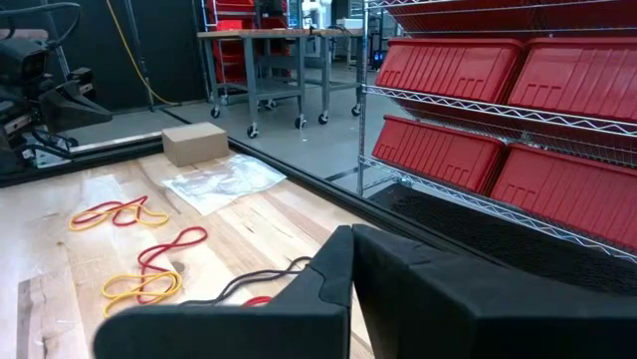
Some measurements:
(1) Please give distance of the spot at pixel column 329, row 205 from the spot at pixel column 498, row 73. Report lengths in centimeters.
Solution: 90.6 cm.
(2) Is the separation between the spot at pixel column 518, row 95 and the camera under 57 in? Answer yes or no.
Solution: Yes.
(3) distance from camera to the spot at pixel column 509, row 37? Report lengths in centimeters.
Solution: 108.6 cm.
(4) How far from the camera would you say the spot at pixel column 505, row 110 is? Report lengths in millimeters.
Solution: 1002 mm.
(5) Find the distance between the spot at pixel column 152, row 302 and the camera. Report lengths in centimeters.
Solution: 30.7 cm.
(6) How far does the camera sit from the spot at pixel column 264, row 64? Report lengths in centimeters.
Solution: 394.5 cm.
